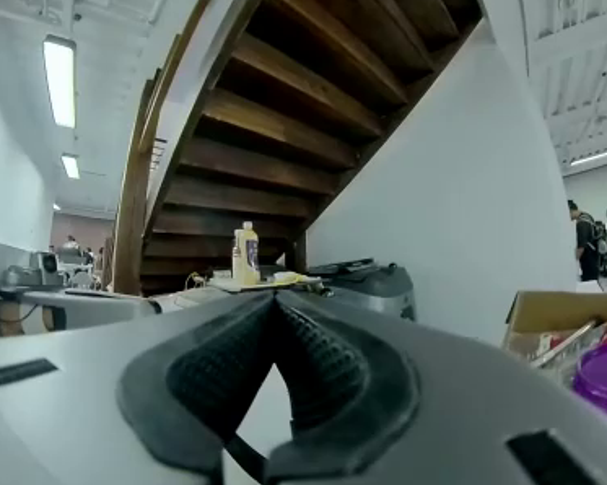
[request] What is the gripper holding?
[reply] Nothing
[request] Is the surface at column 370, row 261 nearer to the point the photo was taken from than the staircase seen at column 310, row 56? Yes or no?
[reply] no
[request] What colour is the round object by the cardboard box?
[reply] Purple
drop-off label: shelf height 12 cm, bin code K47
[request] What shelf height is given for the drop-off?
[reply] 12 cm
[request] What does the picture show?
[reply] A gripper's two dark fingers above a pale surface in a white-walled room, with cluttered items, an open cardboard box and the underside of wooden stairs beyond.
